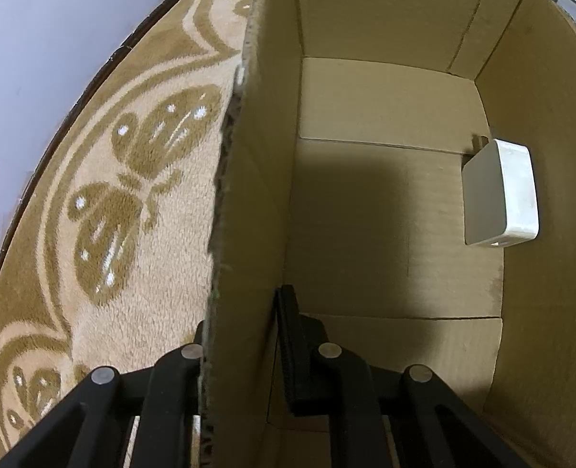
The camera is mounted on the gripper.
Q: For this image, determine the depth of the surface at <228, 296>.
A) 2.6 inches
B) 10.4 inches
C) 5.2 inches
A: A)
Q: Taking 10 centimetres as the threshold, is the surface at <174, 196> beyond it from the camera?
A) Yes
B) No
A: A)
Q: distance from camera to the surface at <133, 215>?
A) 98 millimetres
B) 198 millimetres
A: B)
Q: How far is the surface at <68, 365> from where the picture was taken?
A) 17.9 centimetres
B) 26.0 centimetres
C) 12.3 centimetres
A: A)
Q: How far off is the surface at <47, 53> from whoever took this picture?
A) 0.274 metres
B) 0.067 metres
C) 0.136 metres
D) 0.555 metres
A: D)
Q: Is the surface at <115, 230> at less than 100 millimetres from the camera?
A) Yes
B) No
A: B)
